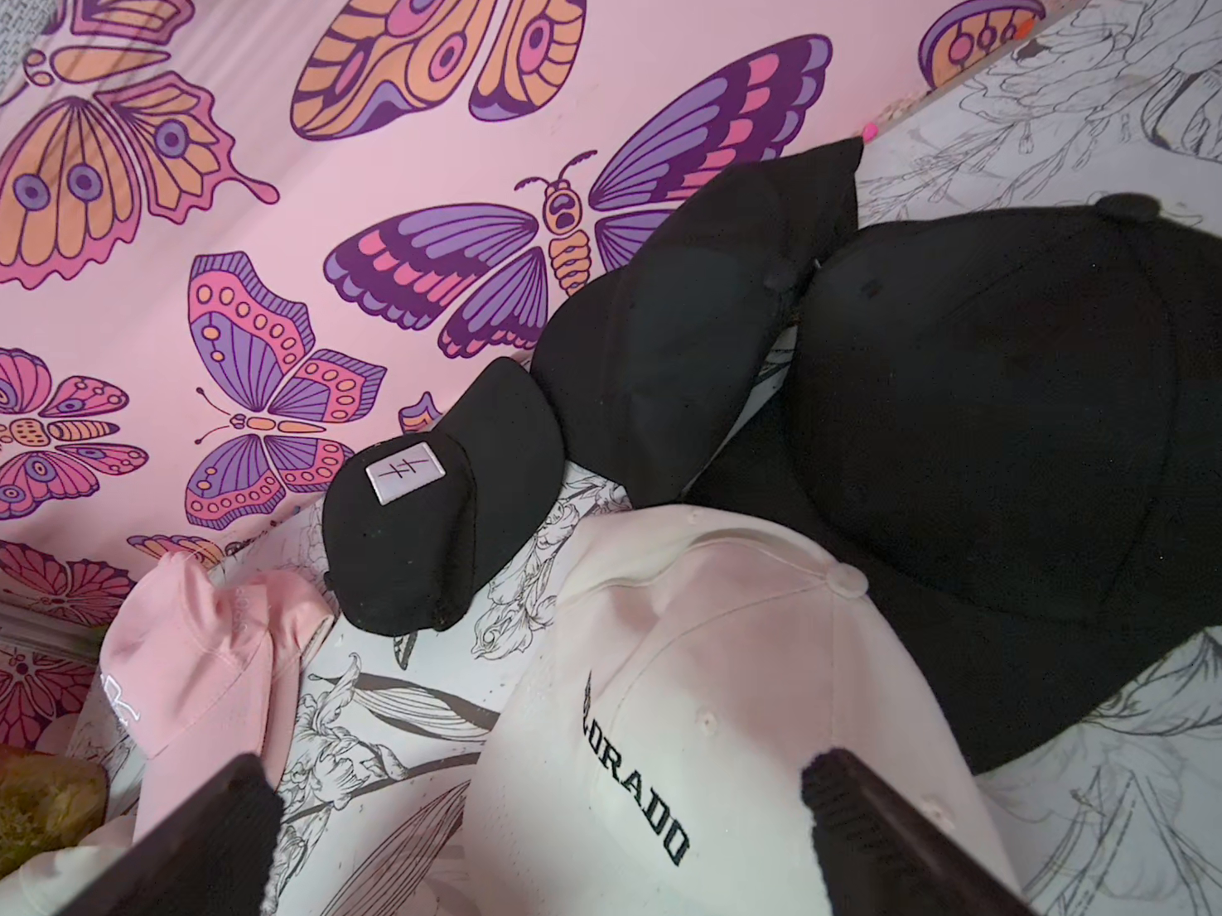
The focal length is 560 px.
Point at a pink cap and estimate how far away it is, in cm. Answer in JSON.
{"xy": [200, 658], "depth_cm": 40.7}
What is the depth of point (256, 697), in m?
0.420
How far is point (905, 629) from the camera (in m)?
0.220
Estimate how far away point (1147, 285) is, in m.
0.170
